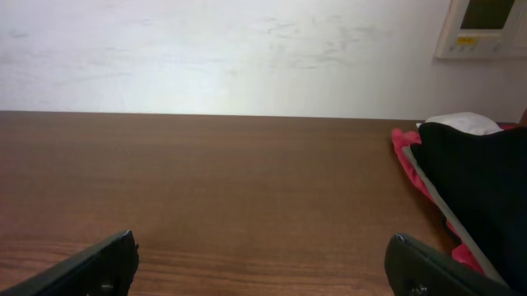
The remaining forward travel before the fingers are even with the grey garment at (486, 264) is 120 millimeters.
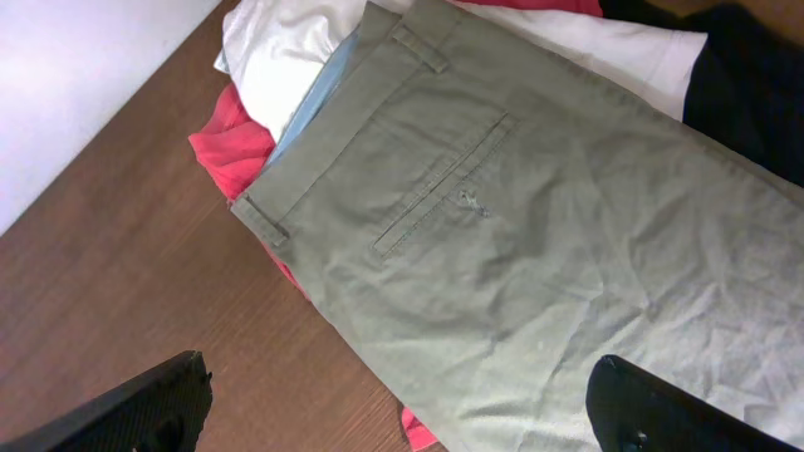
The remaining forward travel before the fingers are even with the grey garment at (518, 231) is 169 millimeters.
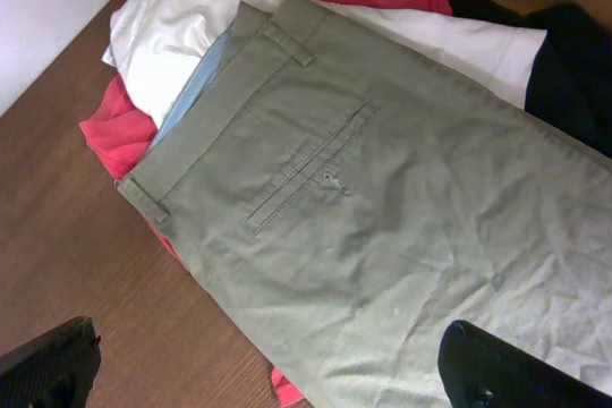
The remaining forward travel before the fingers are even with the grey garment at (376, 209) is 169 millimeters.
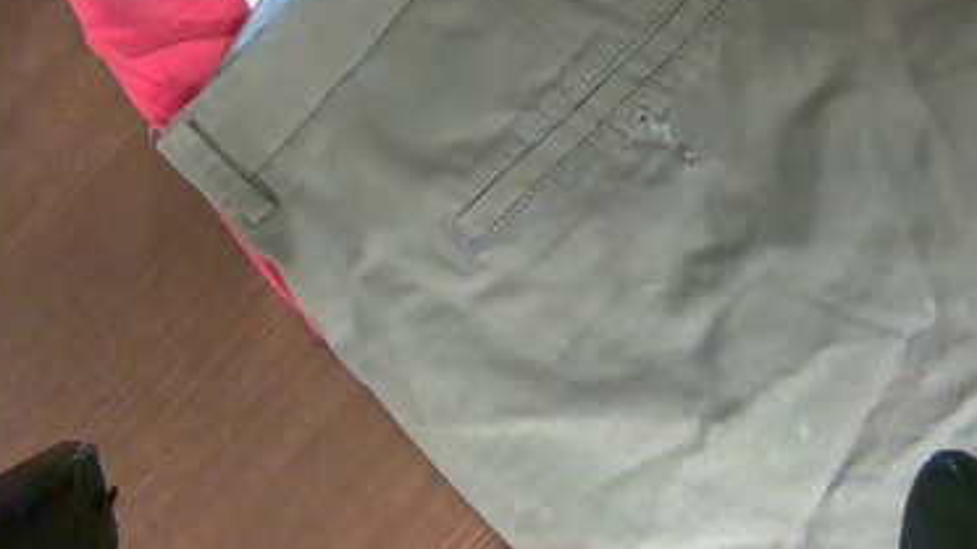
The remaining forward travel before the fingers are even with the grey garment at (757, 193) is 169 millimeters.
